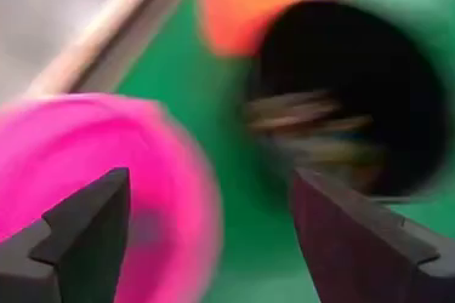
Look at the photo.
In the wrist camera image, the vertical offset of the pink bucket seen at x=50, y=189 from the gripper's pointing line is 3.6 in down.
Depth-wise, along the approach, the pink bucket seen at x=50, y=189 lies in front of the fingers by 6.2 in.
Taken left-right from the claw, the pink bucket seen at x=50, y=189 is located 4.2 in to the left.
